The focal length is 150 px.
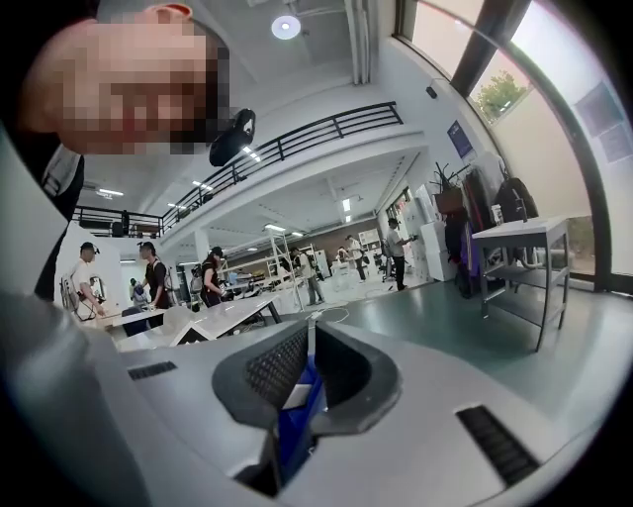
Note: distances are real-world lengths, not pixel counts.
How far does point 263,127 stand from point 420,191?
4.043 meters

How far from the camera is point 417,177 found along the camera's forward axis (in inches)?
108.02

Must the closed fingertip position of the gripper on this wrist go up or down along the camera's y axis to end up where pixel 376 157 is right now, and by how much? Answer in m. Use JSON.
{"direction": "up", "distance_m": 1.646}

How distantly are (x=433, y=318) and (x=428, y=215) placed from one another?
1.851m

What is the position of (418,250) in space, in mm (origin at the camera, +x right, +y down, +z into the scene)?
(2287, 51, 2836)

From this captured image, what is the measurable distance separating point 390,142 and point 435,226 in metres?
1.637

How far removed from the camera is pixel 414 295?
2.012 meters

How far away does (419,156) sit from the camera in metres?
2.328

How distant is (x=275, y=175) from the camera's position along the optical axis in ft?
8.611

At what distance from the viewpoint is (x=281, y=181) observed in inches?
102.94

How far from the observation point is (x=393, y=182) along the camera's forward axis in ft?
13.055

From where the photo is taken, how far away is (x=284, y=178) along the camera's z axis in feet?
8.527

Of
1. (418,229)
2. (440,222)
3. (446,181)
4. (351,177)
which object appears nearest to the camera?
(446,181)

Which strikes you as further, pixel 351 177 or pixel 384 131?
pixel 351 177

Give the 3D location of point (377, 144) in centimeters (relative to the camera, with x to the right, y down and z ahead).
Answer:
(111.3, -181.6, 217.3)

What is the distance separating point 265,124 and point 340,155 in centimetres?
254.1

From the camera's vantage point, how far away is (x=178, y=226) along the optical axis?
10.844 ft

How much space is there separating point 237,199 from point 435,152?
3.849 meters

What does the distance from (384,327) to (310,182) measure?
2.641 metres

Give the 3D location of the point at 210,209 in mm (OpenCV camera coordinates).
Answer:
(-2445, -902, 3030)

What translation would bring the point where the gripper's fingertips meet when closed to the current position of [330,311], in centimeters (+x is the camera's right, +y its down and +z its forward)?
(28.9, 100.6, 223.3)

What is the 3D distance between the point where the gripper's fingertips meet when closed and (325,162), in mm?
2789

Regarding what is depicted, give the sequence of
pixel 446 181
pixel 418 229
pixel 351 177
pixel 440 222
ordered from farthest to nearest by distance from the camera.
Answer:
pixel 351 177, pixel 418 229, pixel 440 222, pixel 446 181

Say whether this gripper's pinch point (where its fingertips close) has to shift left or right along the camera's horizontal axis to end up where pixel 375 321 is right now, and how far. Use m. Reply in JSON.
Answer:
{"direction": "right", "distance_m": 0.778}

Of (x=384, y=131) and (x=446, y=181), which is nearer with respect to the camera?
(x=446, y=181)

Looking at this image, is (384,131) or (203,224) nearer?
(384,131)

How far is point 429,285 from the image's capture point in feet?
6.916
